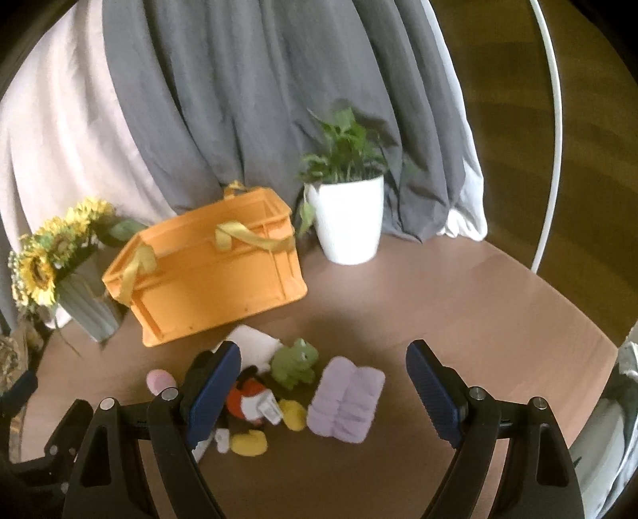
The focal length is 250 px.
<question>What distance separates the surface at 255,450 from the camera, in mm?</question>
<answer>Approx. 182 millimeters.</answer>
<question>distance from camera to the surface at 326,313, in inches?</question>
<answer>Approx. 14 inches.</answer>
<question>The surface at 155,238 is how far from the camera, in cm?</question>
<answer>Approx. 39 centimeters.</answer>
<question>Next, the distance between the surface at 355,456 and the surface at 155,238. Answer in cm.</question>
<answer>Approx. 47 centimeters.</answer>
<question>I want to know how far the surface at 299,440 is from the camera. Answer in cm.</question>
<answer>Approx. 20 centimeters.</answer>
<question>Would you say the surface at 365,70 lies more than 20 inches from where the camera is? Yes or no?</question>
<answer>No.</answer>
